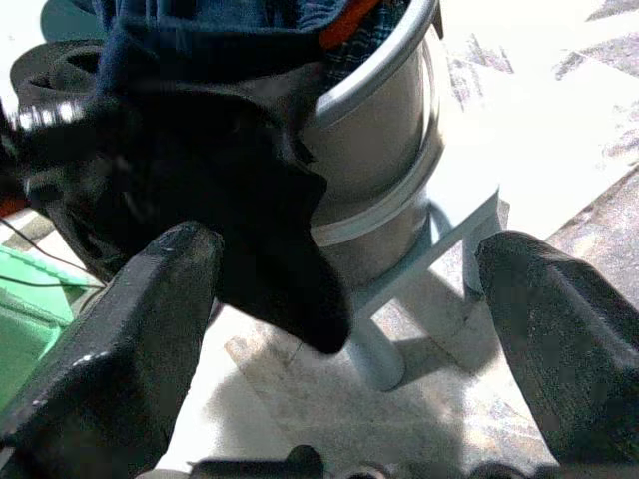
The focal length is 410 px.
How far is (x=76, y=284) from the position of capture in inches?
40.74

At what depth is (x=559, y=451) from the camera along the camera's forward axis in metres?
0.07

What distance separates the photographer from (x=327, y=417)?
0.69m

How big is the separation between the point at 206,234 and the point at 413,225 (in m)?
0.39

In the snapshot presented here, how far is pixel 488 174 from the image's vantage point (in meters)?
0.51

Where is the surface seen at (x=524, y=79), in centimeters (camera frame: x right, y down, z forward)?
(45.5, -34.4, 89.3)

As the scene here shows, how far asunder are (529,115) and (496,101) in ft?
0.26

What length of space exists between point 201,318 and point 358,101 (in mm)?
189

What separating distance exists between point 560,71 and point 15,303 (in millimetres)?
1234

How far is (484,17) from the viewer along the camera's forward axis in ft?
3.41

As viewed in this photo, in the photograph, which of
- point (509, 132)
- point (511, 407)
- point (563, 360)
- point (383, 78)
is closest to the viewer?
point (563, 360)

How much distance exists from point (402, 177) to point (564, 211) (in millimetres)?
501

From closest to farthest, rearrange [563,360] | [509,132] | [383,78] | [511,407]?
[563,360] → [383,78] → [511,407] → [509,132]

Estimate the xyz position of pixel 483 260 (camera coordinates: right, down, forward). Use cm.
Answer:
(4.2, 0.7, 10.2)

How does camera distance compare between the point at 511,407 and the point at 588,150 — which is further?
the point at 588,150

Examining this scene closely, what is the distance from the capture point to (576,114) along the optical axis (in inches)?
31.64

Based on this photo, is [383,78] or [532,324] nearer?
[532,324]

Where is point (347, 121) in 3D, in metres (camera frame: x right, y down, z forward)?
(0.018, -0.071, 0.254)

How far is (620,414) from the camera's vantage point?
58 millimetres

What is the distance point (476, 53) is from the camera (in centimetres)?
98.1

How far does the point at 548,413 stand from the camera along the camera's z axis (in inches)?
2.89

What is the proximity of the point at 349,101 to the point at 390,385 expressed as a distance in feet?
1.76

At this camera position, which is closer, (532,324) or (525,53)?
(532,324)
